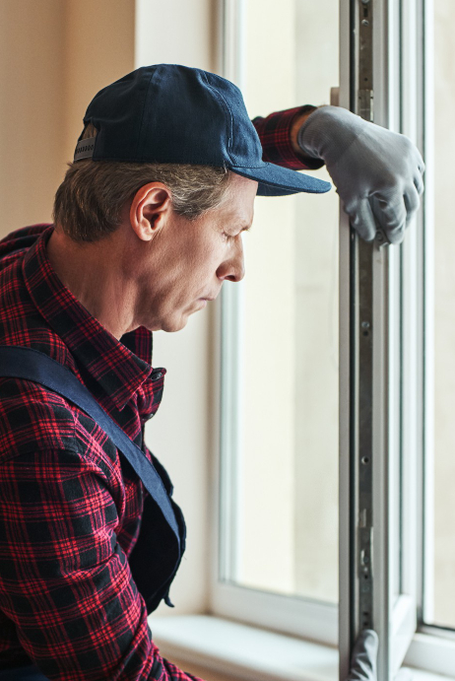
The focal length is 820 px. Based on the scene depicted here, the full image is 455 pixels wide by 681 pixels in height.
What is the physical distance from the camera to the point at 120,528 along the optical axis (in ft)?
3.10

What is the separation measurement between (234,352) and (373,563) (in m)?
0.69

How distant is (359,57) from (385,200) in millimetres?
192

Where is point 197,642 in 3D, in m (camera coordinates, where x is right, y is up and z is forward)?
(-0.05, -0.50, 1.36)

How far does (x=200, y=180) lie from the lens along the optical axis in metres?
0.87

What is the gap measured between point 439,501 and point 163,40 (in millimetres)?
971

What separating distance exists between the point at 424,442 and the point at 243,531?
0.50 metres

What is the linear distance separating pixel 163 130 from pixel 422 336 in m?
0.58

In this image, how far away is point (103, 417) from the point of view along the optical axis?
0.86m

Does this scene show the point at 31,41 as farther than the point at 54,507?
Yes

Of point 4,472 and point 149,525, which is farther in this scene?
point 149,525

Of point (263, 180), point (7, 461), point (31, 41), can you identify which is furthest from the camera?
point (31, 41)

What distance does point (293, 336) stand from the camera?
1624 millimetres

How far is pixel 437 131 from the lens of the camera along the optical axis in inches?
56.0

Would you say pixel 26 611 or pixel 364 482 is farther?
pixel 364 482

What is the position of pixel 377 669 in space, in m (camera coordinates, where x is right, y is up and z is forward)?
(0.19, -0.41, 1.01)

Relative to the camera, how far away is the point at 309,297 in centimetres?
161

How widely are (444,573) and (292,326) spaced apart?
0.54 metres

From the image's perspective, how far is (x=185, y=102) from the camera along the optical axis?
2.85ft

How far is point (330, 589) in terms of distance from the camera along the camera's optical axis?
1.51 meters

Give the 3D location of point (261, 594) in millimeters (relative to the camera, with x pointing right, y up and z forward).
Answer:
(62, -463, 1486)

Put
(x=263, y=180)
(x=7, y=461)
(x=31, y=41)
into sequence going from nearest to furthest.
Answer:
(x=7, y=461) < (x=263, y=180) < (x=31, y=41)

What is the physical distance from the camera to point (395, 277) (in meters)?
1.16
